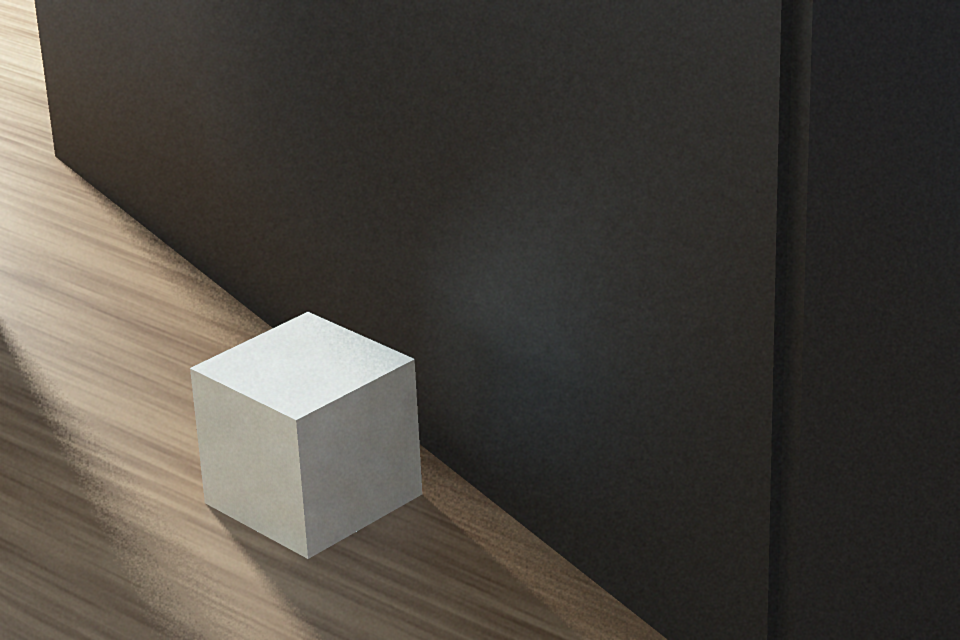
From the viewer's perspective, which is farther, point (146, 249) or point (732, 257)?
point (146, 249)

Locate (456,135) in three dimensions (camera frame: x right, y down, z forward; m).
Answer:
(-0.007, -0.055, 0.696)

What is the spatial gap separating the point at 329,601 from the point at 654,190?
17.1 centimetres

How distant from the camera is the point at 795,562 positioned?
0.61 m

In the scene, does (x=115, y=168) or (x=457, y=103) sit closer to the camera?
(x=457, y=103)

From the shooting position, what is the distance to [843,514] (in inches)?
24.24

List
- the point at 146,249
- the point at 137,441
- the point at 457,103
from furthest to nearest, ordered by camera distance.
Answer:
the point at 146,249 > the point at 137,441 > the point at 457,103

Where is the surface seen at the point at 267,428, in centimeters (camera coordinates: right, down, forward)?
(-6.4, 3.3, 70.8)

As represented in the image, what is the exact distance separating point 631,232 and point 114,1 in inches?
13.26

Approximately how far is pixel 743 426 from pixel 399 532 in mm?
158

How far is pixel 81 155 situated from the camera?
97.5 centimetres

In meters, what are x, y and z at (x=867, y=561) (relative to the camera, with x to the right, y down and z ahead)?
(0.104, 0.065, 0.629)

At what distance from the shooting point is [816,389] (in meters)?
0.59

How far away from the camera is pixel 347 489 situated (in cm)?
72.2

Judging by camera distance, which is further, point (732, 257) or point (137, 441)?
point (137, 441)

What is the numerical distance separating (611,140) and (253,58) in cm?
21.5

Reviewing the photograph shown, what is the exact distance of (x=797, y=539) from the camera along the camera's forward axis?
609 millimetres

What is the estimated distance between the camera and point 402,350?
2.521 feet

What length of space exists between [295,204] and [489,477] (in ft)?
0.43

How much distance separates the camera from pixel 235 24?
80.7 cm

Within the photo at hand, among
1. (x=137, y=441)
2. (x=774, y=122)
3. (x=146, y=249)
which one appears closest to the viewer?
(x=774, y=122)

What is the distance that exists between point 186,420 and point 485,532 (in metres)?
0.13

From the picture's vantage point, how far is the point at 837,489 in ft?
2.00
